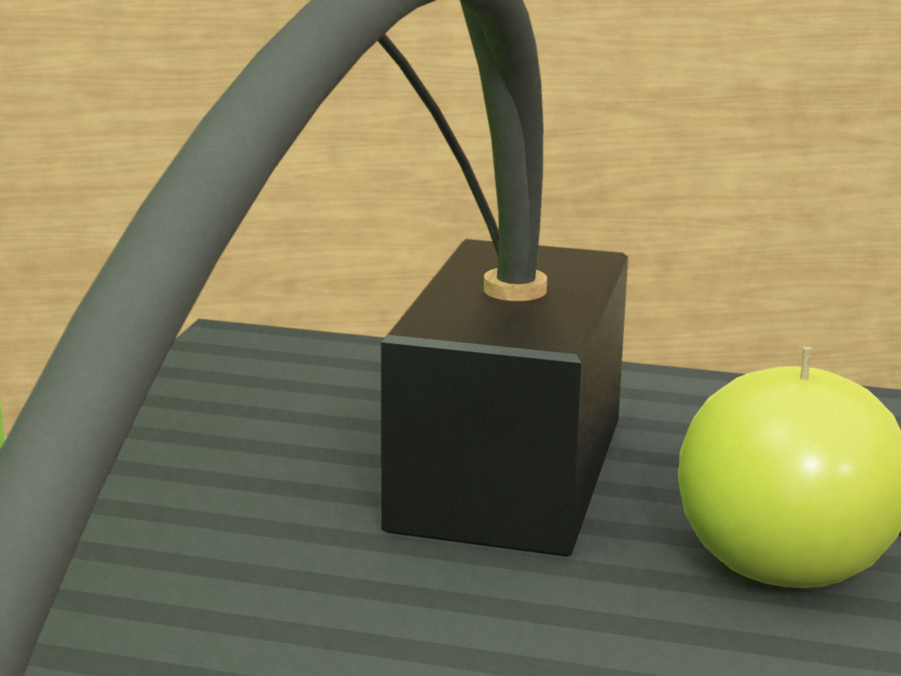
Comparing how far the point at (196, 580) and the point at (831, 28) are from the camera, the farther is the point at (831, 28).
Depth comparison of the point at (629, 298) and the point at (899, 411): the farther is the point at (629, 298).
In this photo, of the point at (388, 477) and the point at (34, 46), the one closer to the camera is the point at (388, 477).
